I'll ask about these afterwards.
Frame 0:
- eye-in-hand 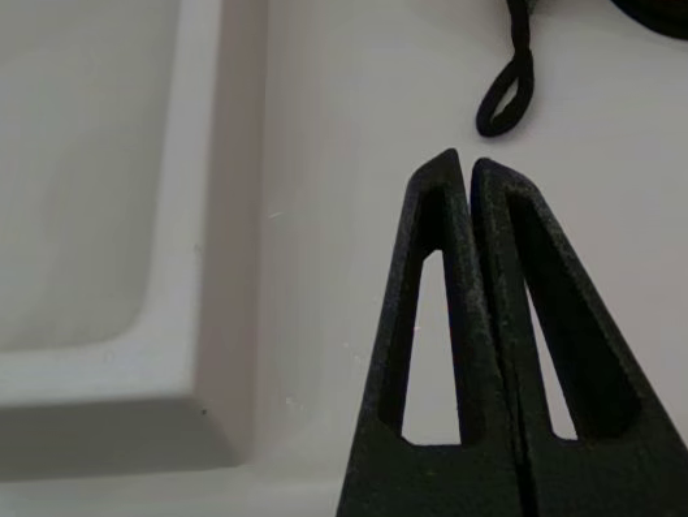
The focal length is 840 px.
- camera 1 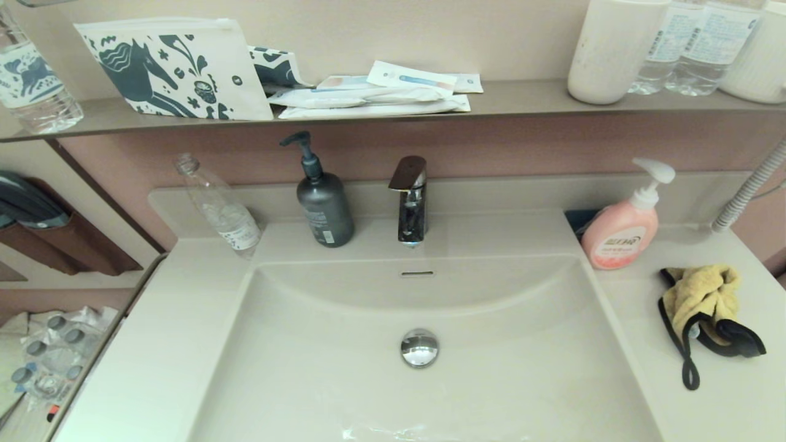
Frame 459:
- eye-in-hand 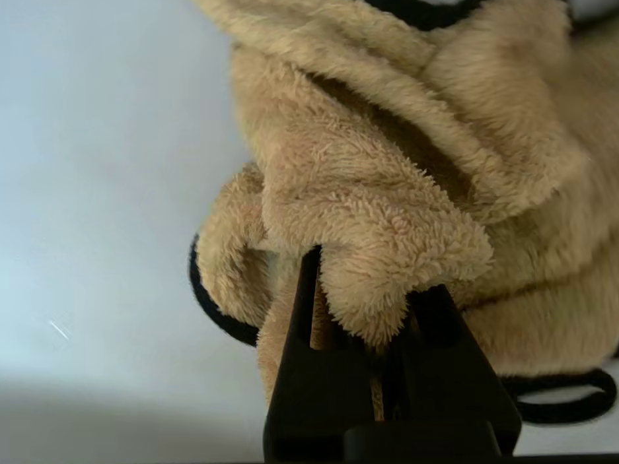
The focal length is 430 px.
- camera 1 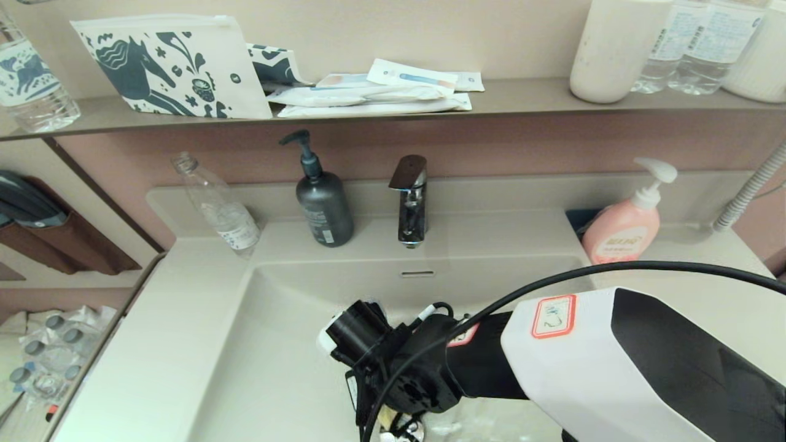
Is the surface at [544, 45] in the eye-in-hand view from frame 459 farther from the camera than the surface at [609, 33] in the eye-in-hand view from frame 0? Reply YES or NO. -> NO
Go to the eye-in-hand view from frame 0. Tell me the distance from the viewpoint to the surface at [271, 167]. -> About 321 mm
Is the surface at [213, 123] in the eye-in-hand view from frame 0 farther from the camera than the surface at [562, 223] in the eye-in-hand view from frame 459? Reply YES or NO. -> YES
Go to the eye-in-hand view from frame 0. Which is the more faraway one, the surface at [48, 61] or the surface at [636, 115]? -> The surface at [48, 61]
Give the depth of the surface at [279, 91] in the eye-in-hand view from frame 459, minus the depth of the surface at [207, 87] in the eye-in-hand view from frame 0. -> -162 mm
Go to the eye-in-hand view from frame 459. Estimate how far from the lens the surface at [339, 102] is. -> About 110 mm
